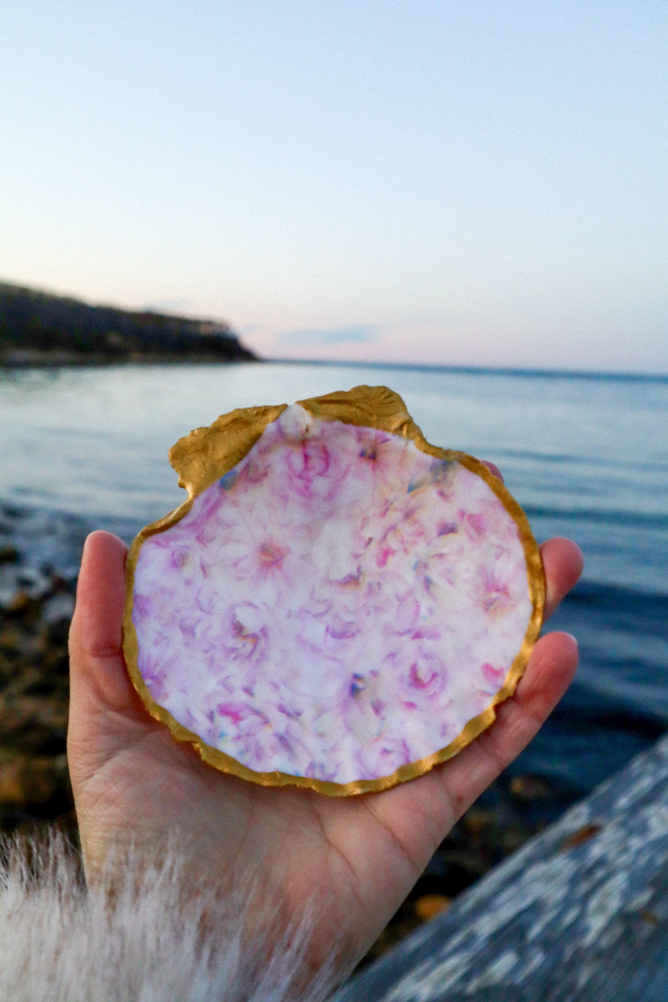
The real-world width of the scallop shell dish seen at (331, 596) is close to 10.8 cm.
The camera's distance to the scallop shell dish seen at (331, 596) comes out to 22.2 cm.
